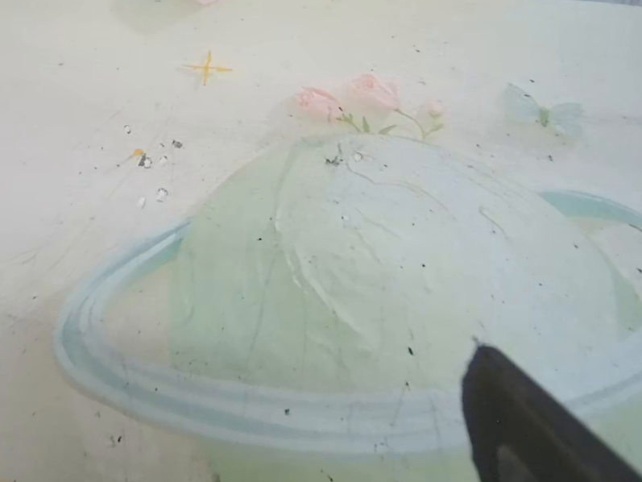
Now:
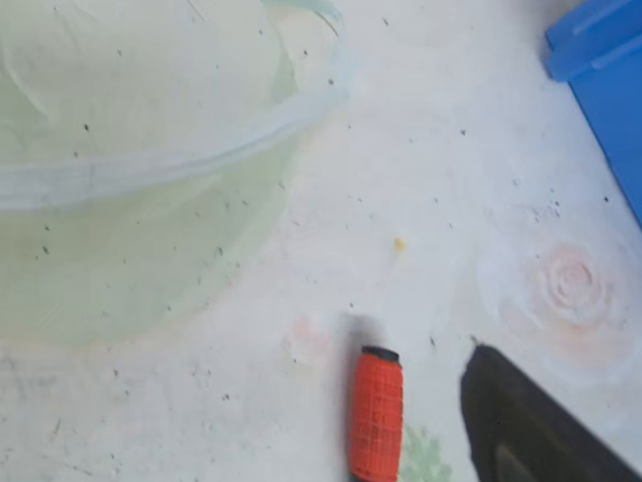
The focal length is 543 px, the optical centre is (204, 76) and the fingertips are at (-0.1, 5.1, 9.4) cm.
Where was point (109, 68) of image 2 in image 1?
[418, 282]
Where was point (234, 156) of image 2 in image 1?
[606, 399]
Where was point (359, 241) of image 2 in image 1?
out of view
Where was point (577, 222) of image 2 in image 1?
out of view
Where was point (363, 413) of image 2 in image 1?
out of view
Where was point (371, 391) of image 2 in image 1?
out of view
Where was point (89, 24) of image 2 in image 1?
[382, 234]
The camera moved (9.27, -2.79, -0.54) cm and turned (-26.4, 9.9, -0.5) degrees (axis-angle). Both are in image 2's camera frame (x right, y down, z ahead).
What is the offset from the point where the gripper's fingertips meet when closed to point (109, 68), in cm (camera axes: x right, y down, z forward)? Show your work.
Same point in image 1: (418, 282)
Lens distortion: small
Without the rotation = (418, 282) rotated by (26.4, -9.9, 0.5) degrees = (305, 20)
Shift in x = 305 − 109 = 196 px
Pixels from centre = 305 − 204 = 101 px
Depth = (focal length × move right − pixels from centre × move ahead) / shift = (543 × 9.27 − 101 × (-0.54)) / 196 = (5033.61 − (-54.54)) / 196 = 5088.15 / 196 = 26.0 cm
Right of the camera = (x − centre x) × depth / focal length = (109 − 204) × 26.0 / 543 = -4.5 cm
Down from the camera = (y − centre y) × depth / focal length = (68 − 76) × 26.0 / 543 = -0.4 cm
Offset = (right, down, depth) − fingertips = (-4.5, -0.4, 26.0) − (-0.1, 5.1, 9.4) = (-4.4, -5.5, 16.6) cm
Is that point where the fingertips would close? no
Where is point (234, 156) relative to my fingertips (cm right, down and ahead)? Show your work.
Same point in image 1: (606, 399)
Lens distortion: small
Without the rotation = (606, 399) rotated by (26.4, -9.9, 0.5) degrees = (434, 105)
Shift in x = 434 − 234 = 200 px
Pixels from centre = 434 − 204 = 230 px
Depth = (focal length × move right − pixels from centre × move ahead) / shift = (543 × 9.27 − 230 × (-0.54)) / 200 = (5033.61 − (-124.2)) / 200 = 5157.81 / 200 = 25.8 cm
Right of the camera ≈ 1.4 cm
Down from the camera ≈ 3.6 cm
Offset = (right, down, depth) − fingertips = (1.4, 3.6, 25.8) − (-0.1, 5.1, 9.4) = (1.5, -1.5, 16.4) cm
Is that point where the fingertips would close? no
